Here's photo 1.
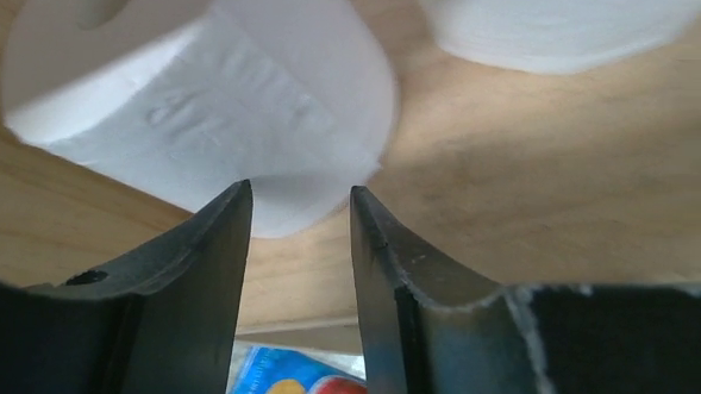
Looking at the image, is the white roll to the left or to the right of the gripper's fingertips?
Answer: Left.
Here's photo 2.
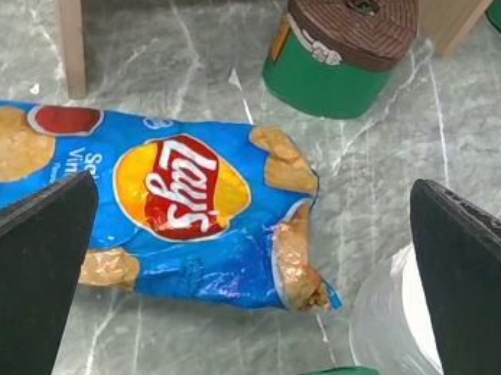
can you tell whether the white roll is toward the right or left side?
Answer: Right.
